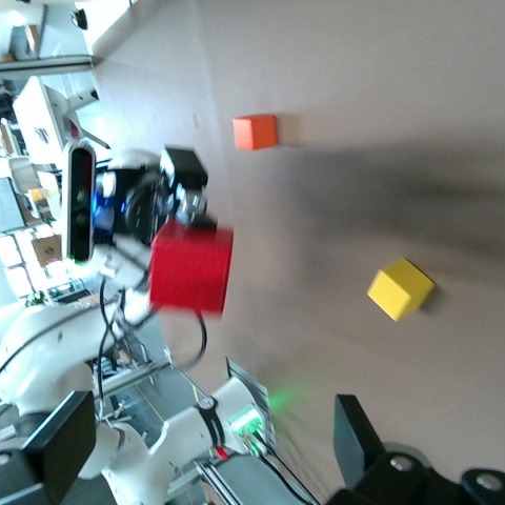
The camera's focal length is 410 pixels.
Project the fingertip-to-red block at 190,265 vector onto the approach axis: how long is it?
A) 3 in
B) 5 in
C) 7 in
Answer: C) 7 in
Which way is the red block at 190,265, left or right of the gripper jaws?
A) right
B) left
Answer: B) left
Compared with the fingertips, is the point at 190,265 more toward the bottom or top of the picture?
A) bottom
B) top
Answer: B) top
